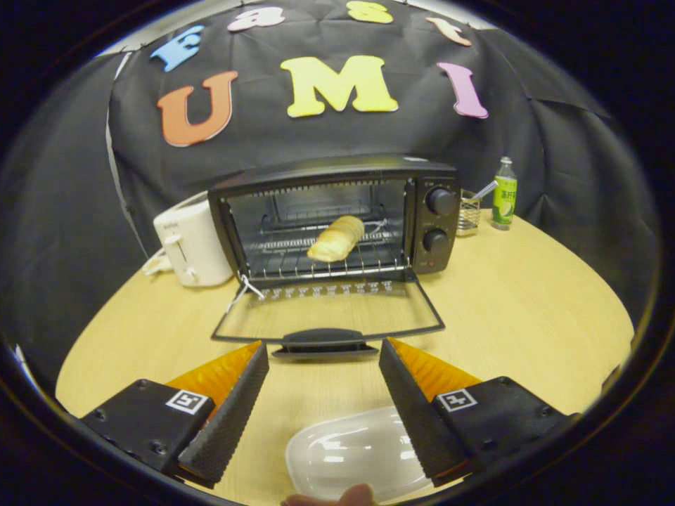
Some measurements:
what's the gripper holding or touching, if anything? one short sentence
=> The gripper isn't holding anything.
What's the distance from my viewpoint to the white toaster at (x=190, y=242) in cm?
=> 31.3 cm
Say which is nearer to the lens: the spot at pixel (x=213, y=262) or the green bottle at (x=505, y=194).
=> the spot at pixel (x=213, y=262)
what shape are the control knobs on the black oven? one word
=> Round
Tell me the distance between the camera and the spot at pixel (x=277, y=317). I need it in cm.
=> 29.1 cm
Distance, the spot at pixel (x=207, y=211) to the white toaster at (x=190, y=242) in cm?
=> 6.4 cm
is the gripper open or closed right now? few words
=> It's open
